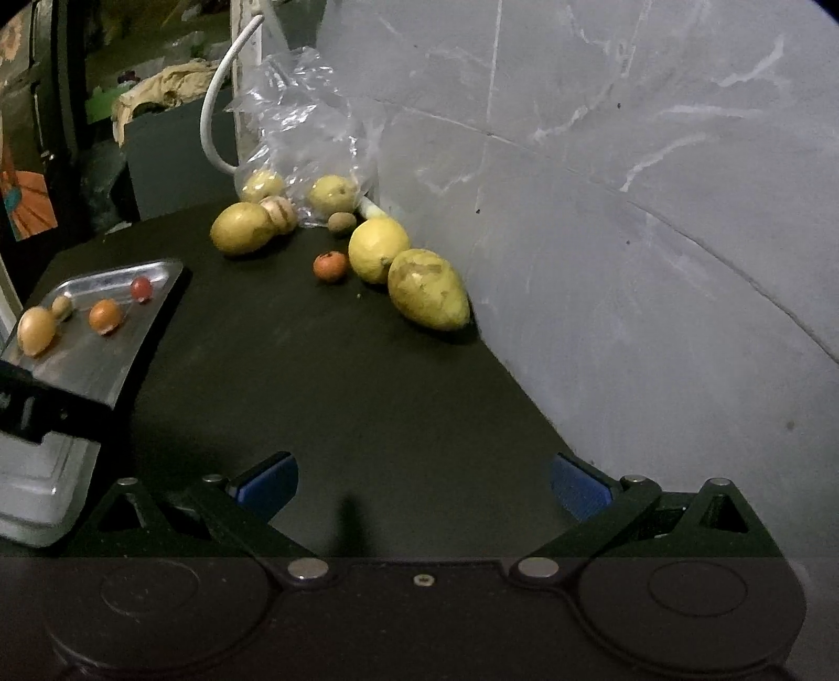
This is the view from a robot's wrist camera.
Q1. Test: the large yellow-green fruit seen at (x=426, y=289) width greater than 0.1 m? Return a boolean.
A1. False

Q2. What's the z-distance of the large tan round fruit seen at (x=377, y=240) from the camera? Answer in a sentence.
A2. That's 0.298 m.

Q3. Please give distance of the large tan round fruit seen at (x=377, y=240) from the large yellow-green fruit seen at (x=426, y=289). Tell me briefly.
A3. About 0.070 m, straight-line.

